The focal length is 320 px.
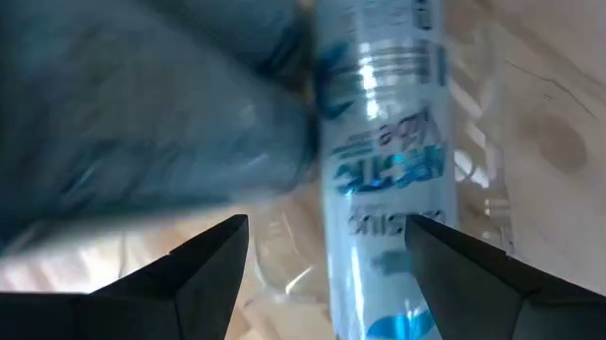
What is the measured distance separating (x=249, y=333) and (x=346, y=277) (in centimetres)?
11.8

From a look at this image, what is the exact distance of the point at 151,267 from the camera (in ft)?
0.22

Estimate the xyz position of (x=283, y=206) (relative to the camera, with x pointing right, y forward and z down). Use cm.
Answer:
(-1.2, 19.6, 2.3)

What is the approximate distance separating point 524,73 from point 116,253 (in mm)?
288

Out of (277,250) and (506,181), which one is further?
(277,250)

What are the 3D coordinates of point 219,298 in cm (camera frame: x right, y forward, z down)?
(-2.1, 7.9, 3.2)

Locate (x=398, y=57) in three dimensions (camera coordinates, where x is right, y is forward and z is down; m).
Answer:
(0.035, 0.116, -0.041)

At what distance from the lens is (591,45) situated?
144 mm

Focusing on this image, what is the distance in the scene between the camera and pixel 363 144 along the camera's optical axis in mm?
119

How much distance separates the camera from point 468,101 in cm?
16.1

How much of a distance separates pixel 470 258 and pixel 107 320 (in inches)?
2.81

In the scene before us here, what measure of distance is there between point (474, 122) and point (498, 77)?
0.02 metres

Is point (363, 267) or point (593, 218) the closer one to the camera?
point (363, 267)

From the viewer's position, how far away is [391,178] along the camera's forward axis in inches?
4.55

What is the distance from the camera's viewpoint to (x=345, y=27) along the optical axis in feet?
0.40

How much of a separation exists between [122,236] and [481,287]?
24.7 cm

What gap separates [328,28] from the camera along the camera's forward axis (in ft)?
0.41

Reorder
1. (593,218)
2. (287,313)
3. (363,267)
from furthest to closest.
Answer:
(287,313) > (593,218) > (363,267)

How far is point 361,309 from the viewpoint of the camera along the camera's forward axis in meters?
0.12

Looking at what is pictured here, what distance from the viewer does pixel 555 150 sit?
14.9cm

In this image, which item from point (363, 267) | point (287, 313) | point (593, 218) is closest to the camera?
point (363, 267)

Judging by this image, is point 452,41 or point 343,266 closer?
point 343,266

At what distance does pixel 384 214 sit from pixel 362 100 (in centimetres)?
4.3
